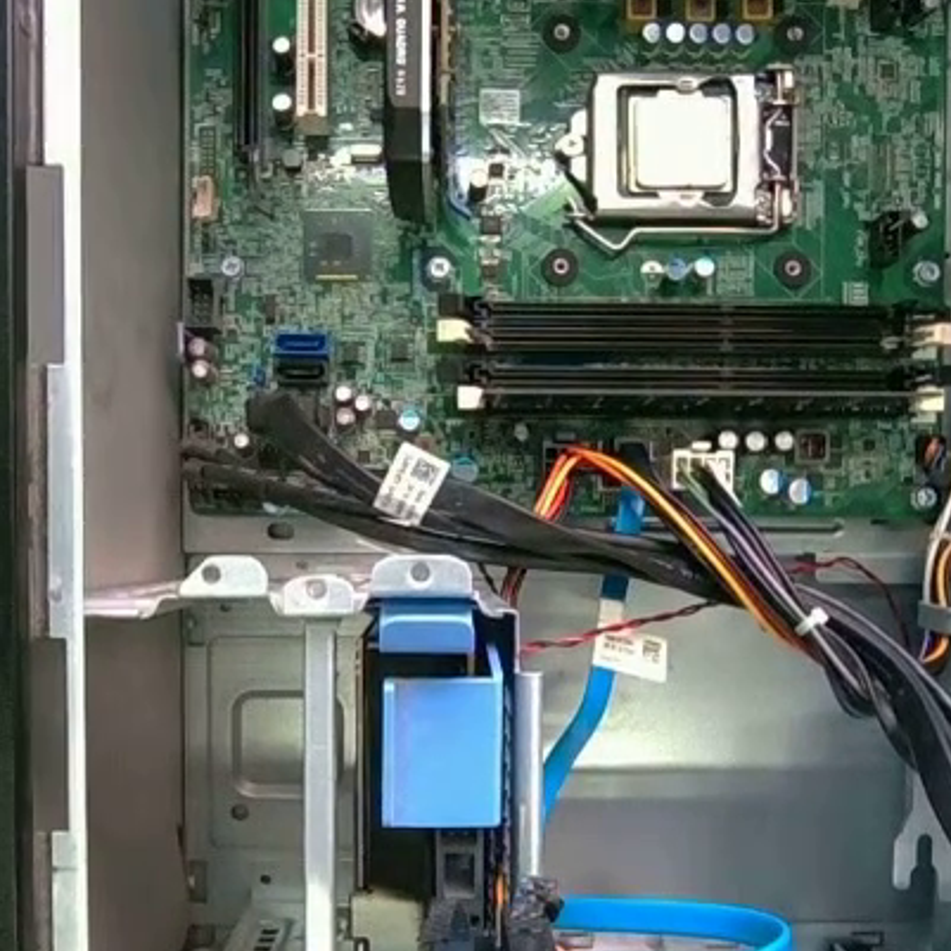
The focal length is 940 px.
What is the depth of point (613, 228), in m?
0.300
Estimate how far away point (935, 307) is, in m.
0.290
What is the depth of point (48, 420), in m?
0.151
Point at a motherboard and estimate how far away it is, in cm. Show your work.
Position in the image: (508, 228)
Edges: (186, 257), (945, 257)
Size in pixels = 945 - 186 = 759 px
Physical size ≈ 24.4 cm
Depth = focal length · physical size / size in pixels = 940 · 24.4 / 759 = 30.2 cm
